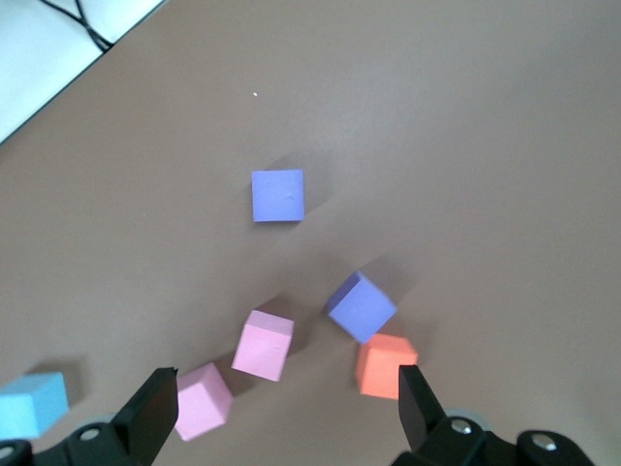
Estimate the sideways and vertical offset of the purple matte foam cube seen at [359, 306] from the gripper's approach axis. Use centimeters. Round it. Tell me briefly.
You'd move 7 cm right and 6 cm down.
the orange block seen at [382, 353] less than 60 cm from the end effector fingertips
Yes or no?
yes
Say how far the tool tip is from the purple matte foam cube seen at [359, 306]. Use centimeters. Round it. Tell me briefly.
roughly 31 cm
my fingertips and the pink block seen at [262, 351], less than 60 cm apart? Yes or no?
yes
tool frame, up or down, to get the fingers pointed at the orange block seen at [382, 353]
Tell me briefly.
Move the gripper down.
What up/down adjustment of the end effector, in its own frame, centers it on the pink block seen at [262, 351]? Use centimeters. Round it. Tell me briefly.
Move 12 cm down.
